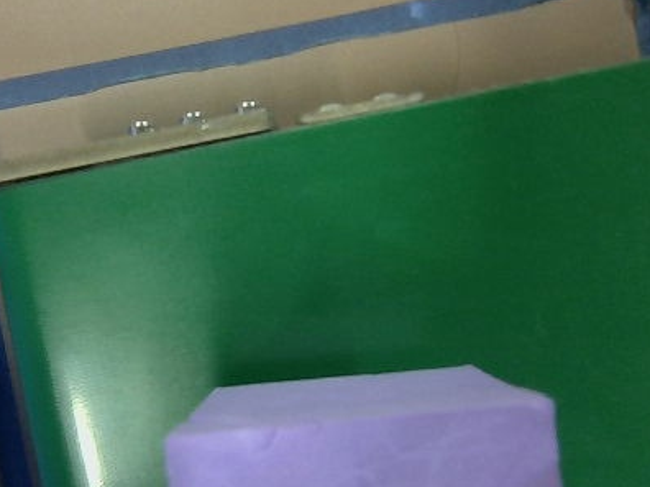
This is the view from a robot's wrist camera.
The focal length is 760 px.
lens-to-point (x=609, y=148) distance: 7.5 inches.
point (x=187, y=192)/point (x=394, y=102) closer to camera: Point (x=187, y=192).
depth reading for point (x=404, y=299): 7.5 inches.
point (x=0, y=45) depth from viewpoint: 10.2 inches.
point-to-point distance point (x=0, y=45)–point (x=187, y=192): 4.6 inches.
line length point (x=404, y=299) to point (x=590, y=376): 2.0 inches.
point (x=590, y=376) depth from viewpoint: 7.5 inches.
